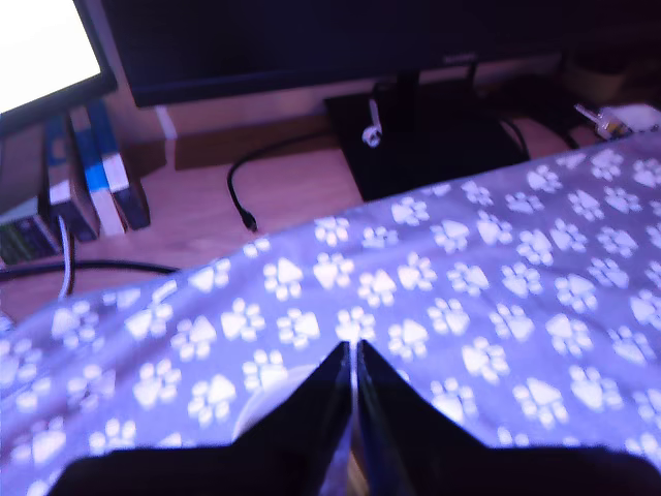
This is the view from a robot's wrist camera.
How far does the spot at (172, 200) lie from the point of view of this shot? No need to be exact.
Approx. 46 centimetres
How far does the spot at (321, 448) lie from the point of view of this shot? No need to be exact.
Approx. 8 centimetres
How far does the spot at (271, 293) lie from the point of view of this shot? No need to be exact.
Approx. 37 centimetres
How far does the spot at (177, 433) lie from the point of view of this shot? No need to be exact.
Approx. 31 centimetres
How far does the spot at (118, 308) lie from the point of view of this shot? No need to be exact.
Approx. 36 centimetres
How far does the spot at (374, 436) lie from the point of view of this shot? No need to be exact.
Approx. 9 centimetres
